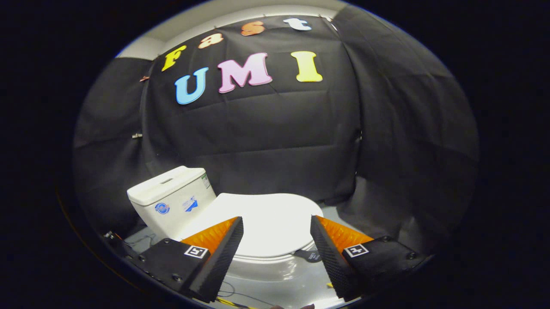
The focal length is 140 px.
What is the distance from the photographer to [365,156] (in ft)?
2.584

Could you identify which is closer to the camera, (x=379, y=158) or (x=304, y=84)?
(x=379, y=158)

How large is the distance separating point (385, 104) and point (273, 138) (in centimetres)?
73.1

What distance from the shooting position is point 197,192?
0.519 metres

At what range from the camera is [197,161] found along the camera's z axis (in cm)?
94.7

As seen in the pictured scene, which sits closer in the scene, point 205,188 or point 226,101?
point 205,188

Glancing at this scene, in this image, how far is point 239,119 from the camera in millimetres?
838

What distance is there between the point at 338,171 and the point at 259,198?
601 mm

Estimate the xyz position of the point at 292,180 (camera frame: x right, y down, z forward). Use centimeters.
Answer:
(9.6, 18.8, 94.8)

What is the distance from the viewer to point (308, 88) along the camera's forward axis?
753 mm

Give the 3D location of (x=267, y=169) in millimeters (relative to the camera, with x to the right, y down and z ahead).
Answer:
(-75, 99, 930)

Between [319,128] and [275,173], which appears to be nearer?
[319,128]

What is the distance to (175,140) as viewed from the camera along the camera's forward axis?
90.2cm

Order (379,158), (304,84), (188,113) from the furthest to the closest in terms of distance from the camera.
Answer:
(188,113) → (304,84) → (379,158)

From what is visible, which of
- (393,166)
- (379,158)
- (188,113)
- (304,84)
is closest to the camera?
(393,166)

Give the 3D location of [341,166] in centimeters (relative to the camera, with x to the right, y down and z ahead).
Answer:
(44.3, 8.0, 90.6)

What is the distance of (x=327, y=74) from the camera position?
71.1cm

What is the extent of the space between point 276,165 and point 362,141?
615 mm

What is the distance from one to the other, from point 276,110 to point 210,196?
67.6 centimetres

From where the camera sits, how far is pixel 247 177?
955mm

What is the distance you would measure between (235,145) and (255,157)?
160 mm

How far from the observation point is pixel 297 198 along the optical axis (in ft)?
1.937

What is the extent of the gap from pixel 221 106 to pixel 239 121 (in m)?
0.183
